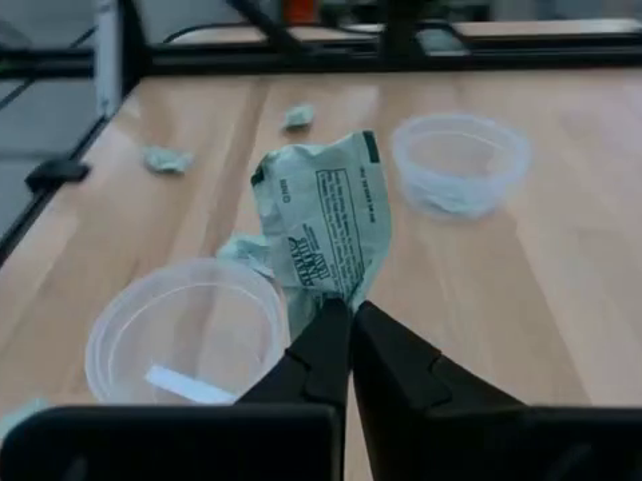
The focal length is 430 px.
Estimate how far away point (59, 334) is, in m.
0.299
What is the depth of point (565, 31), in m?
0.619
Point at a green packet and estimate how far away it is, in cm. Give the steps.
Position in the image: (339, 265)
Edges: (268, 247), (389, 220)
Size in pixels = √((389 − 268)² + (247 − 220)²) = 124 px
Physical size ≈ 3.0 cm
Depth = focal length × physical size / size in pixels = 430 × 3.0 / 124 = 10.4 cm
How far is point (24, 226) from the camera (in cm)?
38.6
